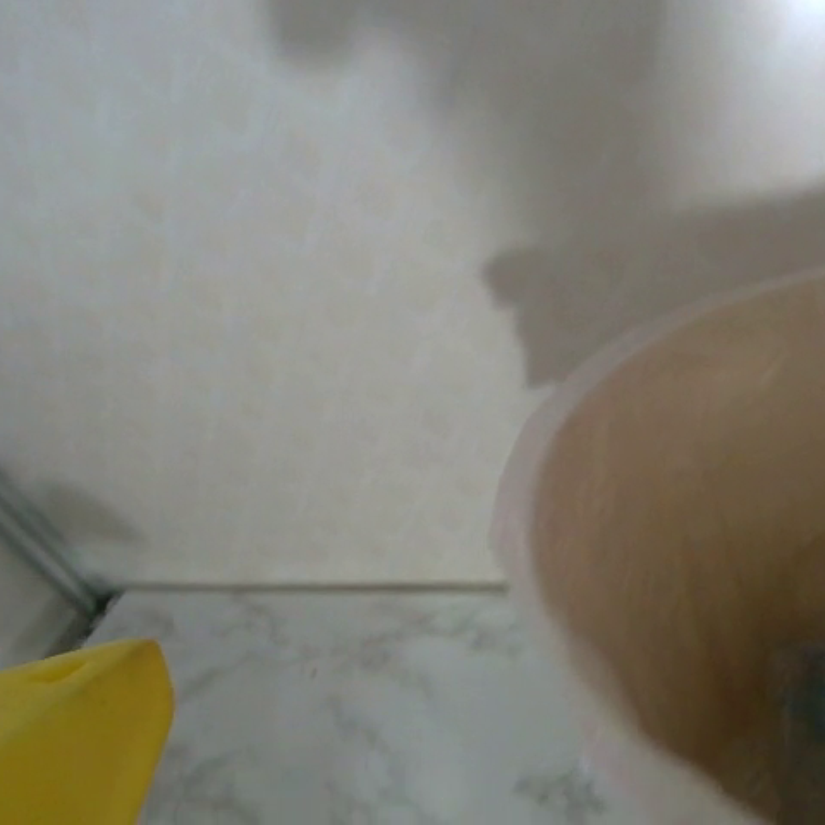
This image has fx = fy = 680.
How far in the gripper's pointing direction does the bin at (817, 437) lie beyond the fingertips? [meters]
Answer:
0.247 m
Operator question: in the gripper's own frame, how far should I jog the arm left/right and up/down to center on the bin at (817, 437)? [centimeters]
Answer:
Right: 16.3 cm, then down: 8.3 cm
